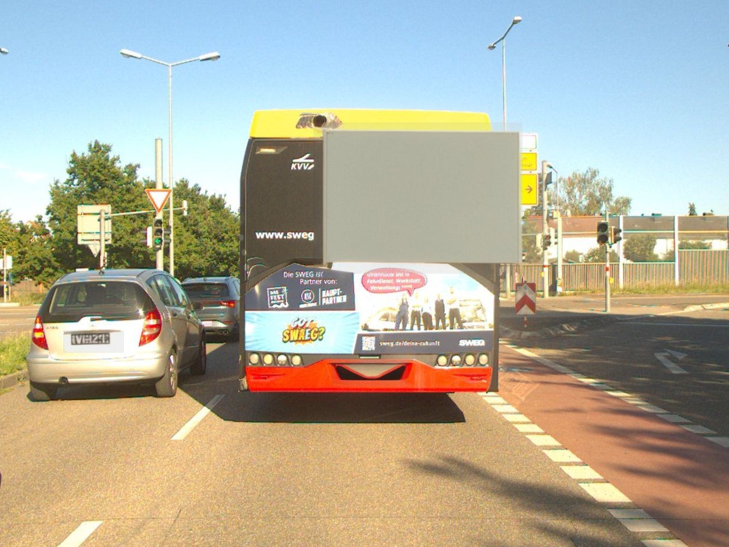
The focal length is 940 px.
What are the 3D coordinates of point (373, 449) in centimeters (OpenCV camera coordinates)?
(8, 147, 829)

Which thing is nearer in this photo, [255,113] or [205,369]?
[255,113]

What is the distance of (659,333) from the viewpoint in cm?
2349

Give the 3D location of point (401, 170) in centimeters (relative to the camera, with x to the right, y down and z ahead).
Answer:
(35, -92, 891)

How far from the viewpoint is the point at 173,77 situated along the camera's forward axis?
3299 cm

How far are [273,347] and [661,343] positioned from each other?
45.1ft

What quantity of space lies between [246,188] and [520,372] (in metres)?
7.01

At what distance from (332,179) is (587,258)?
58465mm

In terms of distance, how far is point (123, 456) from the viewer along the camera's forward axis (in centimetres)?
812

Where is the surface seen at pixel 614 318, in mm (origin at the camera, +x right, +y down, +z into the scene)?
(7619, 1305, 28684)

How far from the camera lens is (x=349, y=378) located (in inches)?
359

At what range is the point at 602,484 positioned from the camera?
6966 millimetres

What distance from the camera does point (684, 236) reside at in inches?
3069

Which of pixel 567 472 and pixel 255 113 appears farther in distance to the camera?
pixel 255 113

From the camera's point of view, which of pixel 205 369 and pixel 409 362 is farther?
pixel 205 369

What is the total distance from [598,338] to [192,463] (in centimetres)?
1589

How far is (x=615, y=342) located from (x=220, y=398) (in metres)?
11.9

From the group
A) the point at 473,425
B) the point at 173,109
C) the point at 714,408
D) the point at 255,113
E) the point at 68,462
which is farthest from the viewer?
the point at 173,109

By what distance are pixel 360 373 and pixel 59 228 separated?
75.3 metres

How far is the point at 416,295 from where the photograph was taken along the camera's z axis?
9056 millimetres

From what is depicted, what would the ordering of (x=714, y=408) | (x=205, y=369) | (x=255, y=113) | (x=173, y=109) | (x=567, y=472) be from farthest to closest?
(x=173, y=109), (x=205, y=369), (x=714, y=408), (x=255, y=113), (x=567, y=472)

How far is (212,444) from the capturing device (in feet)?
27.8

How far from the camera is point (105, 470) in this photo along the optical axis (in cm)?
745
